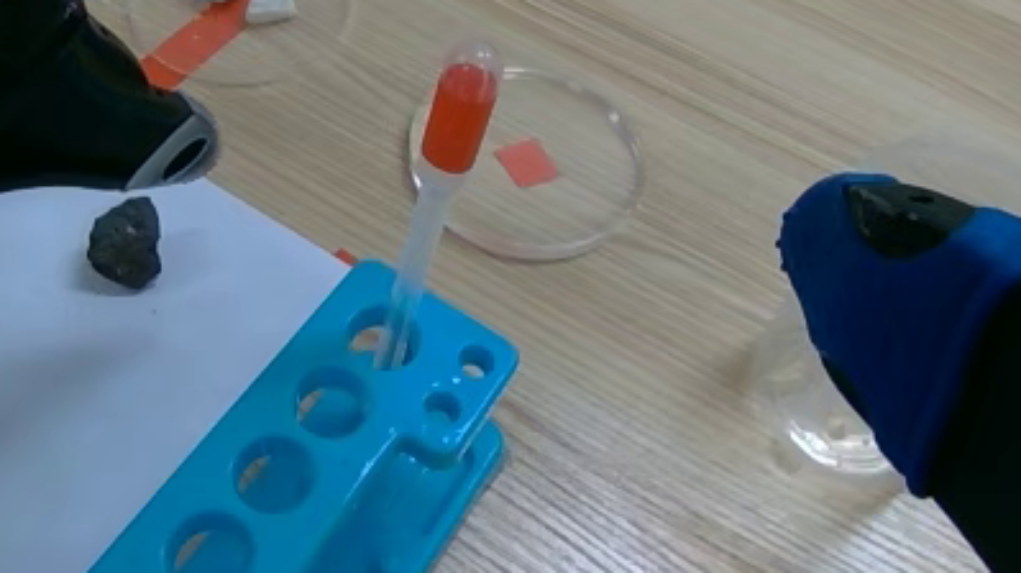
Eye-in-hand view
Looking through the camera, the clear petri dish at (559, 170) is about 0.395 meters away.
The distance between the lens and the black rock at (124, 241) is 0.327 meters.
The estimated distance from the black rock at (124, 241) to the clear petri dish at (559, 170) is 0.164 meters.
